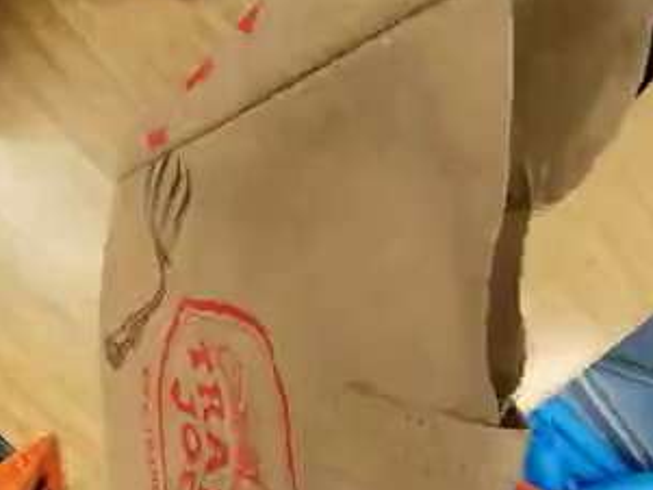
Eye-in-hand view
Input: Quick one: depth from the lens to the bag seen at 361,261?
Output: 12.6 cm
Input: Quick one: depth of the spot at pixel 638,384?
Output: 94.9 cm
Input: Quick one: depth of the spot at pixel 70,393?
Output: 36.7 cm
